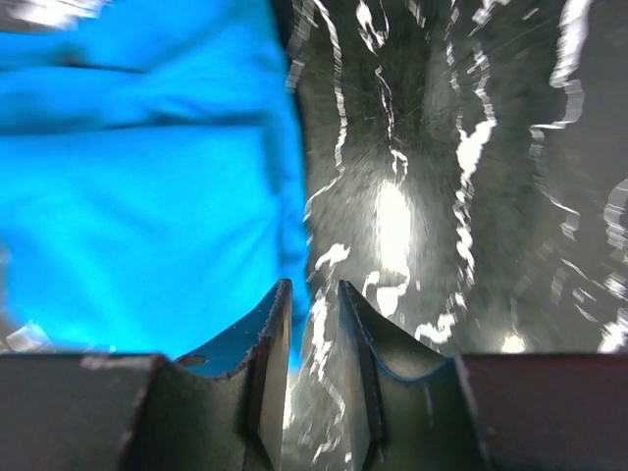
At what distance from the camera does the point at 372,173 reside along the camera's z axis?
20.9cm

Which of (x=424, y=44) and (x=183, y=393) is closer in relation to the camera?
(x=183, y=393)

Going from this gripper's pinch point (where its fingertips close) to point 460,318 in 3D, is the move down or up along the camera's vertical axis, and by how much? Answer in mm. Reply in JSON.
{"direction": "down", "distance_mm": 32}

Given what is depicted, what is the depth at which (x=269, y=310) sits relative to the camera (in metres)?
0.11

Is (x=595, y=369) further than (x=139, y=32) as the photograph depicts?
No

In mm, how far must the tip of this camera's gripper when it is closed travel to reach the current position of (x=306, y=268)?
97

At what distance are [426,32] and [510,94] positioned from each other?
0.163 feet

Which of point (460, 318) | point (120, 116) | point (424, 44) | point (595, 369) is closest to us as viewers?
point (595, 369)

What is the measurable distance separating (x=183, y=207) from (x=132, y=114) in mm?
55

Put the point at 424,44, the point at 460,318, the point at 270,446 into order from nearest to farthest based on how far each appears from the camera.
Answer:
the point at 270,446 < the point at 424,44 < the point at 460,318

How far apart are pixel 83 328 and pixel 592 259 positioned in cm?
31.1

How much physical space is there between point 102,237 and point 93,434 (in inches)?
8.00

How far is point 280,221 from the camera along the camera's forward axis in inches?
8.28

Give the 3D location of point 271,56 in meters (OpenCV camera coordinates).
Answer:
(-0.021, -0.083, 0.173)

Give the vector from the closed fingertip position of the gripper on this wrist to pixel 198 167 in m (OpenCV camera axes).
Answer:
(-0.056, -0.055, 0.037)

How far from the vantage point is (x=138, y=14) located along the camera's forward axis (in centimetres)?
18.2

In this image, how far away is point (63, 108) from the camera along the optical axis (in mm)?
205

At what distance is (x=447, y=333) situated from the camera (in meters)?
0.26

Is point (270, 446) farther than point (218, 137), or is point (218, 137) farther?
point (218, 137)

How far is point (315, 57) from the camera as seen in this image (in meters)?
0.18

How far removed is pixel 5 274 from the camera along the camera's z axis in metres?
0.25

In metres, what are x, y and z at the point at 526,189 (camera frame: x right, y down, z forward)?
(0.110, -0.026, 0.202)

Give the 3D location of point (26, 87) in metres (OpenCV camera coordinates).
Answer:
(-0.153, -0.080, 0.199)

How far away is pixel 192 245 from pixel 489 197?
0.16 meters

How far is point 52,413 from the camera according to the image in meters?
0.03

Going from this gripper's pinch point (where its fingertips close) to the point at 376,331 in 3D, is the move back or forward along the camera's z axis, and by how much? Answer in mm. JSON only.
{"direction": "back", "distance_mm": 54}

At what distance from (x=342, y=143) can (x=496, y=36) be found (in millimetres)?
85
